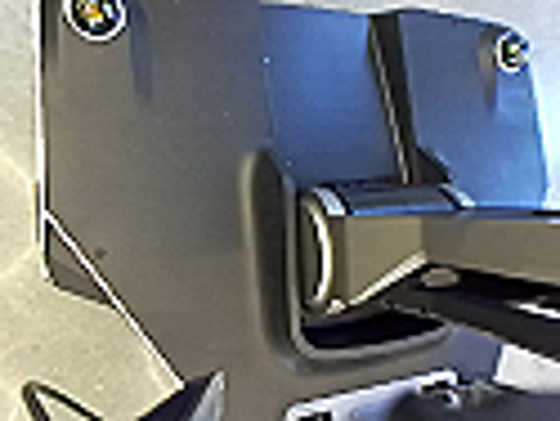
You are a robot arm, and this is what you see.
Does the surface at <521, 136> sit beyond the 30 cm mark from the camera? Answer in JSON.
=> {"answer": true}
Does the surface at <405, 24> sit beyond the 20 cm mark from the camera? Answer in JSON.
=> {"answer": true}
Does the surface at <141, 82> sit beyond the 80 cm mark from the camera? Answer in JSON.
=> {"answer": false}
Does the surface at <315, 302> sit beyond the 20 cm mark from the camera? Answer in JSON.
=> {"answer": true}
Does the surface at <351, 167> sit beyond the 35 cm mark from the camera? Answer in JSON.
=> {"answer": true}
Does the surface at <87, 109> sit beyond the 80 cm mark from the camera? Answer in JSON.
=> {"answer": false}
